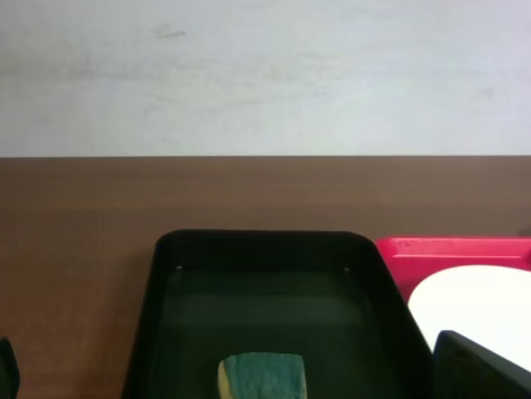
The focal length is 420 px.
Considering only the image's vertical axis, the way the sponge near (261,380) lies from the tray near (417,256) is down.
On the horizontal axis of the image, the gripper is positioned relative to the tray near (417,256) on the left.
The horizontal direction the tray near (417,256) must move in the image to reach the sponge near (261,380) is left.
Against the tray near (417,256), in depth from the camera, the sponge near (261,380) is closer.
